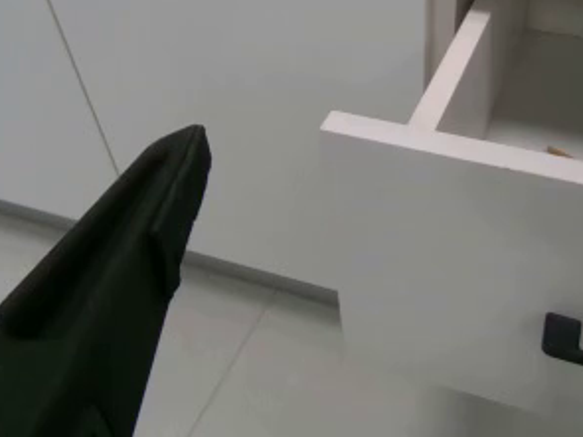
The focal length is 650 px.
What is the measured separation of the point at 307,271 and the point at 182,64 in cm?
26.9

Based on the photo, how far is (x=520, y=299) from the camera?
356 mm

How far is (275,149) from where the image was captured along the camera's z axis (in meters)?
0.648

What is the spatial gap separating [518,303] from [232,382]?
0.504 meters

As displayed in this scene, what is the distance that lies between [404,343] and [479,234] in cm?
12.6

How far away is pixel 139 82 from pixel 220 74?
9.8 cm

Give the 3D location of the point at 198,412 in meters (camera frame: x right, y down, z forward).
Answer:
(-0.102, 0.221, 0.787)

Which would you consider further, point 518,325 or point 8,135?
point 8,135

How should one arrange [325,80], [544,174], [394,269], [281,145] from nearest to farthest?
[544,174] → [394,269] → [325,80] → [281,145]

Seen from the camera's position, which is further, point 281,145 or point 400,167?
point 281,145

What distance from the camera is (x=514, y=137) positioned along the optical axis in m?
0.558

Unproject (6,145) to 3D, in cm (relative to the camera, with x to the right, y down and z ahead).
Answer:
(-33.2, -8.9, 84.3)

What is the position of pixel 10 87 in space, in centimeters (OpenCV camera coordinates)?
(-29.9, -14.3, 76.6)

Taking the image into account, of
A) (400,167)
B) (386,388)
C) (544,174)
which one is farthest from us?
(386,388)

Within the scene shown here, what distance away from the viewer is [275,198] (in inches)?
27.44

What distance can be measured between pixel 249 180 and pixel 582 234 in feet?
1.422

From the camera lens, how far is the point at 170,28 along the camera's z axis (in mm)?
608

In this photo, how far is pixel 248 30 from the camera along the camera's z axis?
57.0cm

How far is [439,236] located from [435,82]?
0.121 m

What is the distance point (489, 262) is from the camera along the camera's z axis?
34.7 cm

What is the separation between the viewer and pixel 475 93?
479 millimetres

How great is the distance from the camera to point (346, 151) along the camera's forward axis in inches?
13.43

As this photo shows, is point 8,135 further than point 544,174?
Yes
